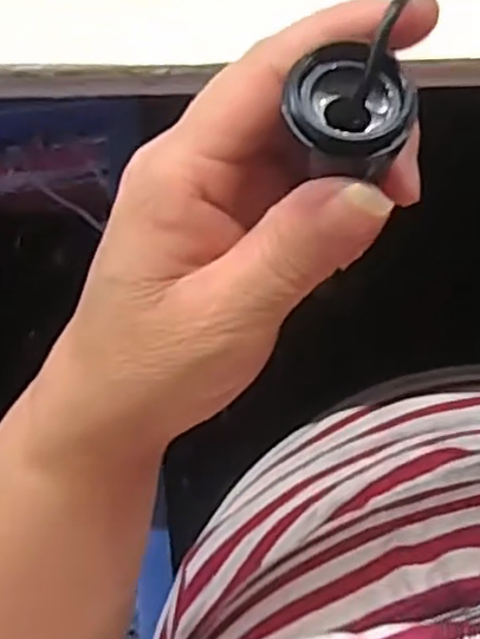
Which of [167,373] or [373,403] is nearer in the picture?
[167,373]

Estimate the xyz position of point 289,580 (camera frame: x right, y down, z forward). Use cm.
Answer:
(2.1, 10.1, 31.0)

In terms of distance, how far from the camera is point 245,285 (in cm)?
17.6

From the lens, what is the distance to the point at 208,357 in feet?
0.60

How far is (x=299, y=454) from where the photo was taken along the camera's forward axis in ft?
1.29

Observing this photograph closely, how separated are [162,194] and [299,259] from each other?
0.116 feet

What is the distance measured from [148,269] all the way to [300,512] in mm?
211

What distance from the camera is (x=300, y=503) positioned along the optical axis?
0.36m

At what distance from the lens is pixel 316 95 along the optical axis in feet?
0.54

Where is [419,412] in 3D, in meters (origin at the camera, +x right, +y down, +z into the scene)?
(0.090, 0.046, 0.376)

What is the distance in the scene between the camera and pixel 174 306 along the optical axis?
0.18m

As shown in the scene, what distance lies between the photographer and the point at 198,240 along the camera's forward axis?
0.602 ft

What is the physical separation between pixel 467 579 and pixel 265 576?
0.292 ft

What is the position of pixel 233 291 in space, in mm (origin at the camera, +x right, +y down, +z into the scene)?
(-1, -7, 177)

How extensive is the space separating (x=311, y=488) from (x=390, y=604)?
97 mm

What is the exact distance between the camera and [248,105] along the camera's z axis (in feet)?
0.56

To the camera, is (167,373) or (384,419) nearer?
(167,373)

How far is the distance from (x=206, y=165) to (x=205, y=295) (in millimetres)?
30

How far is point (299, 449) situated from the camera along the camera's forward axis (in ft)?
1.30
